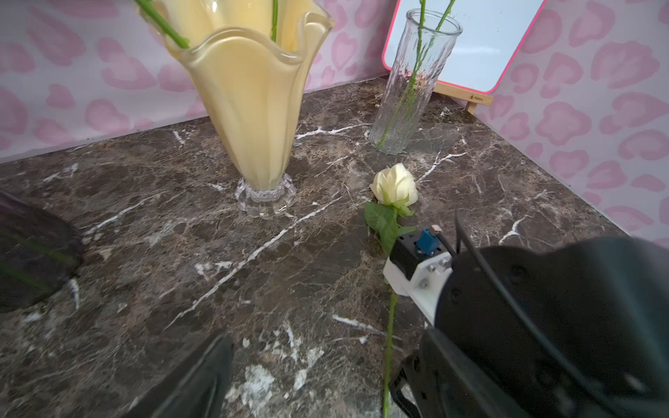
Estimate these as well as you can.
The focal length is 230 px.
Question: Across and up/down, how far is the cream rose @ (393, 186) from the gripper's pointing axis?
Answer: 9.9 cm to the right and 4.1 cm down

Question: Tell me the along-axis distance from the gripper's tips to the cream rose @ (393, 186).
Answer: 26.0 cm

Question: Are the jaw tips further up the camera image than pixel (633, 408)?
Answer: yes

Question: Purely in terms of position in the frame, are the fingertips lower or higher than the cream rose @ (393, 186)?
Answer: lower

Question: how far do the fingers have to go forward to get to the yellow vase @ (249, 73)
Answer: 13.5 cm

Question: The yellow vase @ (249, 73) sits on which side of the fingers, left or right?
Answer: left

